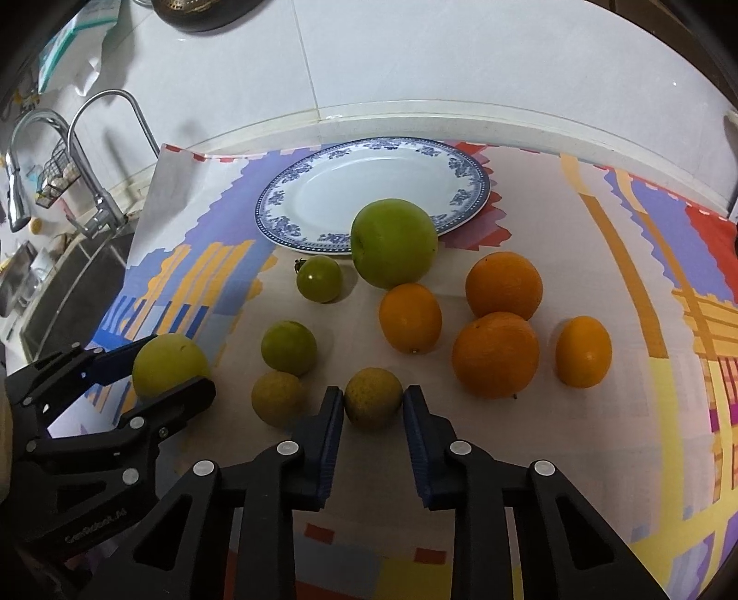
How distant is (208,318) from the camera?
0.185 meters

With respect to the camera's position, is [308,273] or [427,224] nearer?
[427,224]

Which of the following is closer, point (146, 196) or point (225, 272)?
point (225, 272)

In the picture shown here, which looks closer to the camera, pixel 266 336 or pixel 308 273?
pixel 266 336

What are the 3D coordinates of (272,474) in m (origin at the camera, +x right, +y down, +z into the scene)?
(-0.027, 0.042, 0.065)

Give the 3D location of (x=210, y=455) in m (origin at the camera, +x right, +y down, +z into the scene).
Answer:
(-0.090, 0.076, 0.125)

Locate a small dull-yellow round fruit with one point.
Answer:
(372, 397)

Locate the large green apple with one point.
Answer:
[393,243]

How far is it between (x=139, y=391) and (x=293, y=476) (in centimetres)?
11.3

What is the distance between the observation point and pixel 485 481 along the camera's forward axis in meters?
0.062

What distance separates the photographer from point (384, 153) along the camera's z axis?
0.951ft

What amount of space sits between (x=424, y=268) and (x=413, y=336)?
3.7cm

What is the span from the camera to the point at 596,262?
0.168 m

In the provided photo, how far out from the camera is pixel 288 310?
0.579ft

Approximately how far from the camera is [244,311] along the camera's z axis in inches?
7.18

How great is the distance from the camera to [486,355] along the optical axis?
0.356ft

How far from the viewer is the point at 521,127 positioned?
0.247 m

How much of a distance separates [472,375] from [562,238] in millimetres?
159

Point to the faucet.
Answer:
(87, 171)

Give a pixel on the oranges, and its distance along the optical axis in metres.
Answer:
(496, 353), 0.107 metres

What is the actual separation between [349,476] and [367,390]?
0.043m
